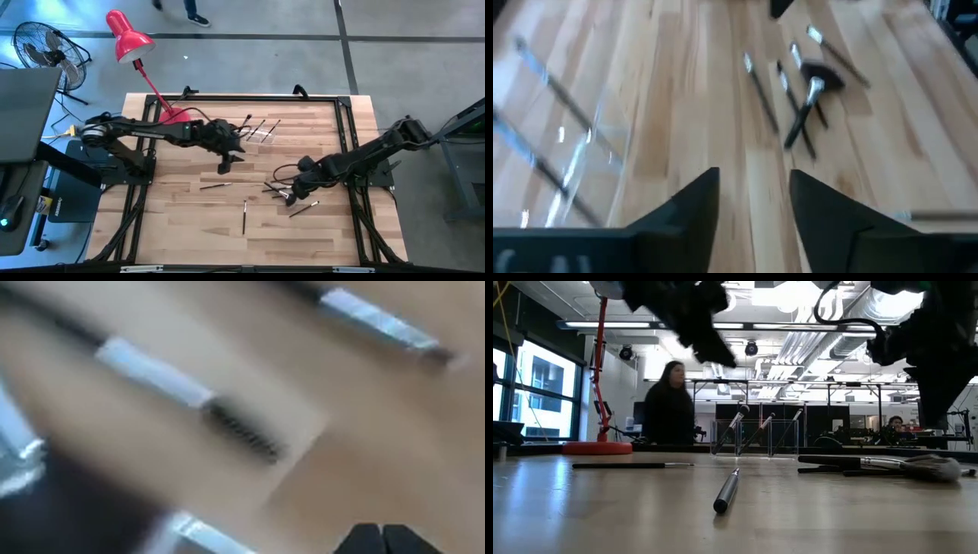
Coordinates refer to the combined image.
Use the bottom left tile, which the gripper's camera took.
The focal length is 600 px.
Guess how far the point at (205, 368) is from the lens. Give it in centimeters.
16 cm

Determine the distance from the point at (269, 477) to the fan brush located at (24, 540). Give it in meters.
0.07 m

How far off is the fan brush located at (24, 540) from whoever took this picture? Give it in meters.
0.18 m

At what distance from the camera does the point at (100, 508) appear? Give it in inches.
7 in

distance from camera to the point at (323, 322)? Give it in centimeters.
16 cm

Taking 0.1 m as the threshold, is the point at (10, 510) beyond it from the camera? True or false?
True

